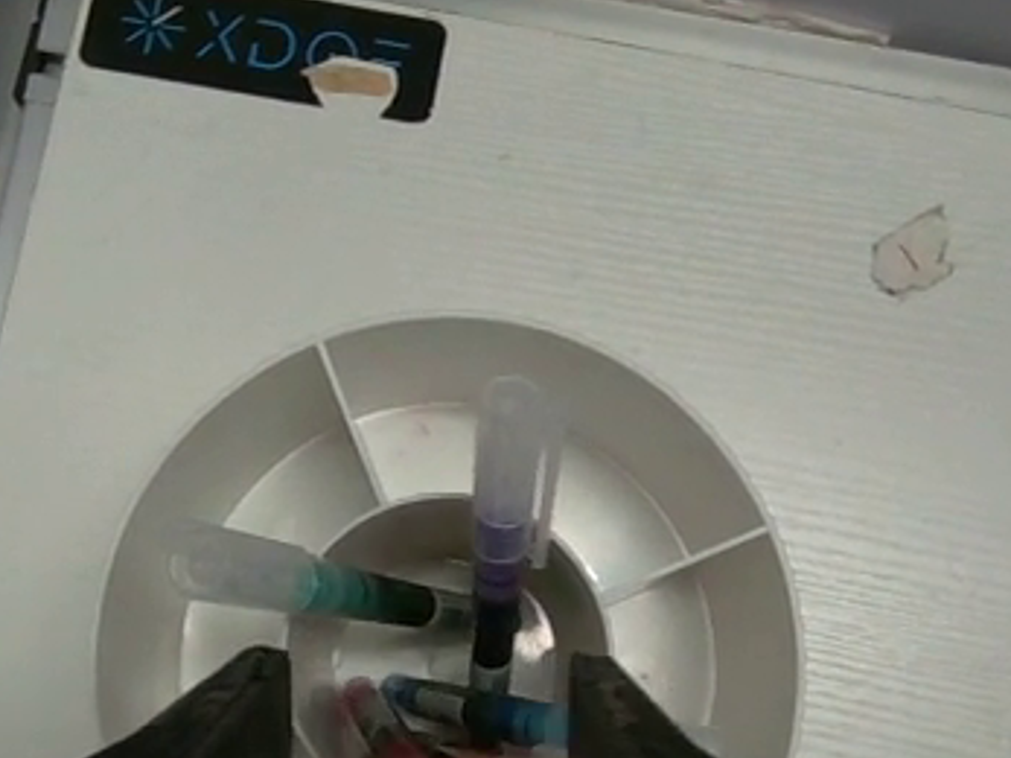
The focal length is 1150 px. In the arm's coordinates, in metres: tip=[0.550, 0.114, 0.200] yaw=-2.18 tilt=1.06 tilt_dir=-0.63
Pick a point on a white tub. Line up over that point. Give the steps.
White tub: at (677, 467)
Going straight down, the gripper lands at: (424, 703)
Gap right in the image ≈ 0.055 m
Gap up in the image ≈ 0.053 m
Image right, in the arm's axes = (cos(yaw), sin(yaw)) = (cos(-2.18), sin(-2.18)) = (-0.572, -0.820)
Image up, in the arm's axes = (-sin(yaw), cos(yaw)) = (0.820, -0.572)
Move = gap right × image right + gap up × image up = 0.055 × (-0.572, -0.820) + 0.053 × (0.820, -0.572) = (0.012, -0.075) m
Goal = tip + move = (0.550, 0.114) + (0.012, -0.075) = (0.562, 0.039) m
Length of the move = √(0.012² + (-0.075)²) = 0.076 m
Already lined up (within 0.02 m)? 0.076 ≥ 0.02, so no
